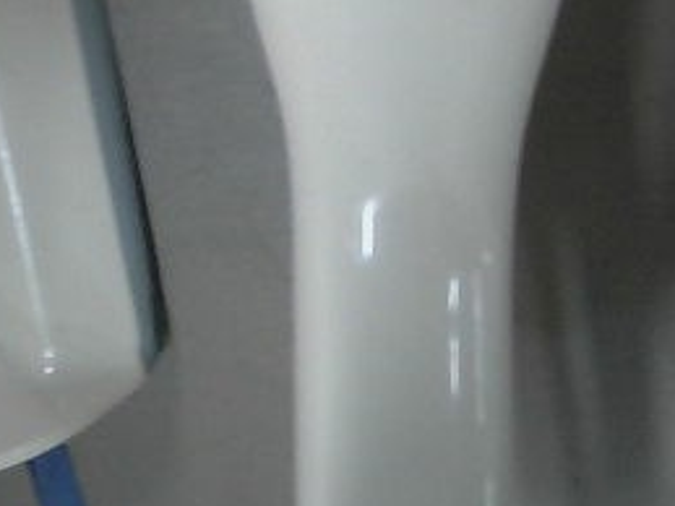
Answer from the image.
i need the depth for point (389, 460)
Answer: I'd estimate 124 mm.
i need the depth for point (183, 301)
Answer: I'd estimate 215 mm.
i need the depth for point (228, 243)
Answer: I'd estimate 208 mm.
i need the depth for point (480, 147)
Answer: I'd estimate 122 mm.
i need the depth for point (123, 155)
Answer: I'd estimate 206 mm.
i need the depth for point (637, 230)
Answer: I'd estimate 195 mm.
